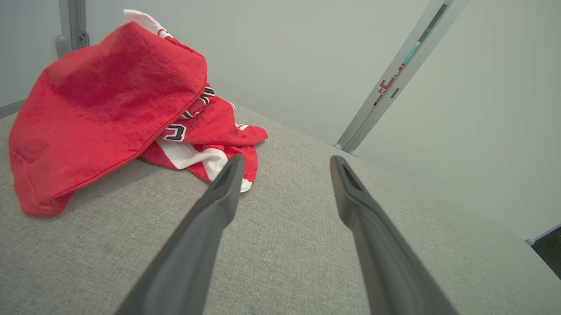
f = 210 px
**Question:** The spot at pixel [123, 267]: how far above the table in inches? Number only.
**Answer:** 0.0

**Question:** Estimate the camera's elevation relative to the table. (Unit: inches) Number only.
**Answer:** 8.1

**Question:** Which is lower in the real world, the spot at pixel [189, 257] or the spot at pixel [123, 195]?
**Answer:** spot at pixel [123, 195]

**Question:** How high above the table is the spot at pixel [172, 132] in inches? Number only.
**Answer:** 1.7

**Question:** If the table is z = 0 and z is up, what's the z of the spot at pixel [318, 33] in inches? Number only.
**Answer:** 4.9

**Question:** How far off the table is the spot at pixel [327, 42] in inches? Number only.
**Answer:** 4.5

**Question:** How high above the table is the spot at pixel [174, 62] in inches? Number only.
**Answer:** 4.4

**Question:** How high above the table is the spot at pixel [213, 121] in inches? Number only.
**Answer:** 1.8

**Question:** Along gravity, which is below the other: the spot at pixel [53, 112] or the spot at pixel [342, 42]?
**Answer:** spot at pixel [53, 112]

